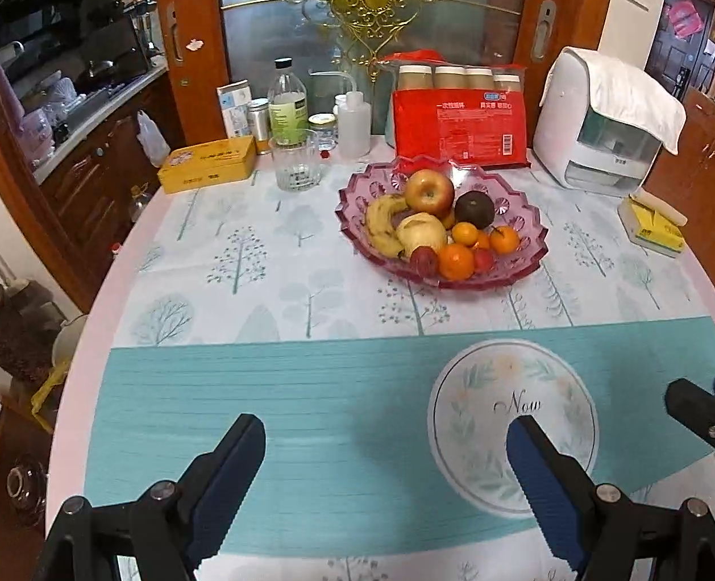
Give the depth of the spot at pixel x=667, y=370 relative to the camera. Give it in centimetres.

Roughly 34.4 cm

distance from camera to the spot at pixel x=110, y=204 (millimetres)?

Roughly 1292 mm

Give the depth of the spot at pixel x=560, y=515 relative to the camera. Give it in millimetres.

Roughly 63 mm

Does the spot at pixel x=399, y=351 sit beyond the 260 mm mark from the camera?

Yep

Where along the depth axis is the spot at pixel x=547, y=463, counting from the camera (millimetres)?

Roughly 77 mm

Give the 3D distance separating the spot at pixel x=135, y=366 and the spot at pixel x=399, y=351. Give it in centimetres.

Roughly 32.6 cm

